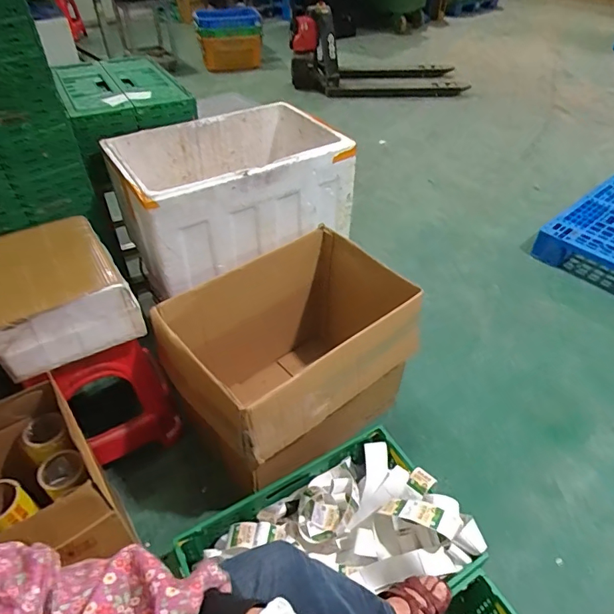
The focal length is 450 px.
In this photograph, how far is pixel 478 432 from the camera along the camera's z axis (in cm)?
144.2

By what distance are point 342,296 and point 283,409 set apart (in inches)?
22.27

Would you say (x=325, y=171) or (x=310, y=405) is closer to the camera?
(x=310, y=405)

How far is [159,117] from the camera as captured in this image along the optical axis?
5.032 feet

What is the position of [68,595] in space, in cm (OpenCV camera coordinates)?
(-16.7, 20.2, 31.5)

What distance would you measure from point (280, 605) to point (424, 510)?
32.15 inches

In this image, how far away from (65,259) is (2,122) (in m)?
0.453

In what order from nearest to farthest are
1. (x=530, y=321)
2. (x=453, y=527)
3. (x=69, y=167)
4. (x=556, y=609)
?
(x=453, y=527)
(x=556, y=609)
(x=69, y=167)
(x=530, y=321)

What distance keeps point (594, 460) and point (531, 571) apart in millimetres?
400

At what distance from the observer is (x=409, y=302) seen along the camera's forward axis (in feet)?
3.847

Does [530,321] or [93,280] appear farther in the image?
[530,321]

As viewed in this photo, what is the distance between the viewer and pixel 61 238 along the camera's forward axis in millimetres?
1113

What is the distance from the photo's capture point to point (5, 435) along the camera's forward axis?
994 mm

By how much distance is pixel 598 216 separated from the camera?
2.071m

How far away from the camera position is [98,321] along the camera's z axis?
1.026 m

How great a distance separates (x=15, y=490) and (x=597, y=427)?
1.598m

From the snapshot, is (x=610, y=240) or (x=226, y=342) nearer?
(x=226, y=342)

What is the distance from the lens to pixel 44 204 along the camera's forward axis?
1330mm

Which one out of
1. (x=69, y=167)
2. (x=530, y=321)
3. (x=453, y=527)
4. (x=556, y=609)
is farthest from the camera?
(x=530, y=321)

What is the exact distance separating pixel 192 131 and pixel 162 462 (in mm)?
1047

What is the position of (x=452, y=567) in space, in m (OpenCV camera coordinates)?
(0.330, 0.589, 1.019)

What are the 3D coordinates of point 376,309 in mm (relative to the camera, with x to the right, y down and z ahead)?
(220, 7, 1429)

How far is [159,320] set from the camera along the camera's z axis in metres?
1.092
